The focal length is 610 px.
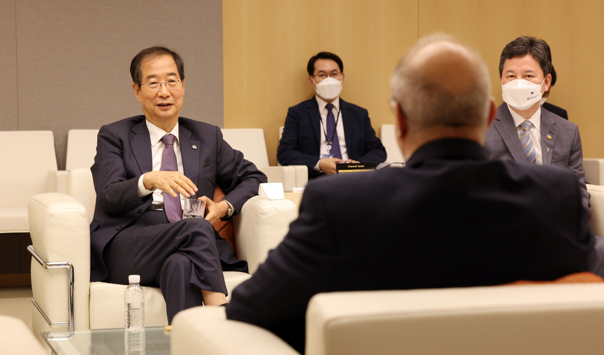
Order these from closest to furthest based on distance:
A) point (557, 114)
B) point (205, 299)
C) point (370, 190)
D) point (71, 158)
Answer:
point (370, 190) → point (205, 299) → point (71, 158) → point (557, 114)

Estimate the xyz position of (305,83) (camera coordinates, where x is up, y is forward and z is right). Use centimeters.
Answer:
(91, 594, 3)

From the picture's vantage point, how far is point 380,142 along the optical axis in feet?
18.1

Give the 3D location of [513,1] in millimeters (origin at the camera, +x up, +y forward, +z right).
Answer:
(1833, 6348, 2207)

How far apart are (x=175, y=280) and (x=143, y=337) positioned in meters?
0.41

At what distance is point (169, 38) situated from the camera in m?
5.40

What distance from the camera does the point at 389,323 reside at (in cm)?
82

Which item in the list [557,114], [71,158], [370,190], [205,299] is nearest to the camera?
[370,190]

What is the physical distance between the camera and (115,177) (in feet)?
9.12

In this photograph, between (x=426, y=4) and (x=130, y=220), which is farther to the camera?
(x=426, y=4)

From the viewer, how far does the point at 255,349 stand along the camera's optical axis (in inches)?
37.8

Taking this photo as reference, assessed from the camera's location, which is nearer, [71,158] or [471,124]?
[471,124]

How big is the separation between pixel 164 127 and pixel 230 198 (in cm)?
52

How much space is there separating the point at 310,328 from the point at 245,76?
5.09 m

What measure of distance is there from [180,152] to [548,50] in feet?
6.61

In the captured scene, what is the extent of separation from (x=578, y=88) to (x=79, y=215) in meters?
5.53

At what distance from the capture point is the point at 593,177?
15.6 feet

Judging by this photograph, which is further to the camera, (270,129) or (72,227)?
(270,129)

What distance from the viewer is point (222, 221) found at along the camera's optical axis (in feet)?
9.76

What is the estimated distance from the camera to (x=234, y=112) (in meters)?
5.75

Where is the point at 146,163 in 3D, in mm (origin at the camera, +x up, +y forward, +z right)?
(67, 2916, -747)

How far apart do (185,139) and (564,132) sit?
1.98 meters

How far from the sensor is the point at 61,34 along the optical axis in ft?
16.7
